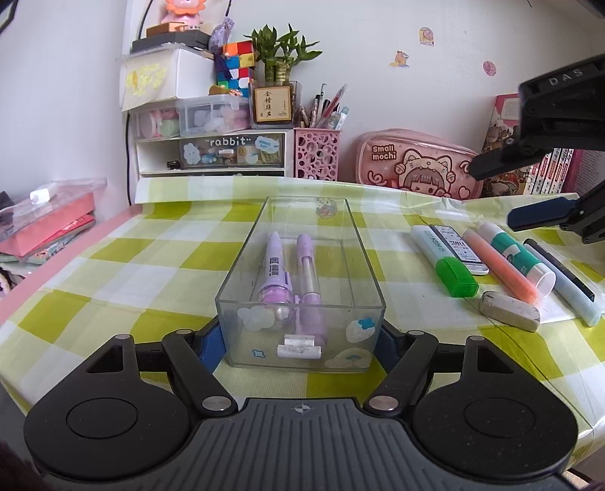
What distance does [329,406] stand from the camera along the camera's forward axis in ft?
0.20

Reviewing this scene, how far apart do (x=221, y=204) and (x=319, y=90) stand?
27.2cm

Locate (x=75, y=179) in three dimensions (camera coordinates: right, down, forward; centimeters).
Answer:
(-55.4, -18.4, 50.5)

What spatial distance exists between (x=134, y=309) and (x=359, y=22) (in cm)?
54.2

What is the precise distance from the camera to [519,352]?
0.439 ft

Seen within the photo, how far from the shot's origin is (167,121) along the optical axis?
1.066ft

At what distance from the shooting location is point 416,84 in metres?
0.42

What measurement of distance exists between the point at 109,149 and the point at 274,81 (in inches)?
15.13

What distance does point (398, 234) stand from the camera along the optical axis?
0.30 m

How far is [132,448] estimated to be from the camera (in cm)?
4.1

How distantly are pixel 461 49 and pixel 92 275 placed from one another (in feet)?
2.17

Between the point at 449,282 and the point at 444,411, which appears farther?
the point at 449,282

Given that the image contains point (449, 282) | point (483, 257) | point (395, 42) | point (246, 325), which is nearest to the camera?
point (246, 325)

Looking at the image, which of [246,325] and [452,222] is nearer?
[246,325]

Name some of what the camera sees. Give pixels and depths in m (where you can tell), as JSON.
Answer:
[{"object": "clear box", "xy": [303, 223]}, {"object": "green highlighter", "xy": [446, 264], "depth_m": 0.212}]

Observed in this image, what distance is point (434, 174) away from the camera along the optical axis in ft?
1.32

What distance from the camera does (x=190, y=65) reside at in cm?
29.4

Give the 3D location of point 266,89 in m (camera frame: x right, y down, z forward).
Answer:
(-0.055, -0.256, 0.381)
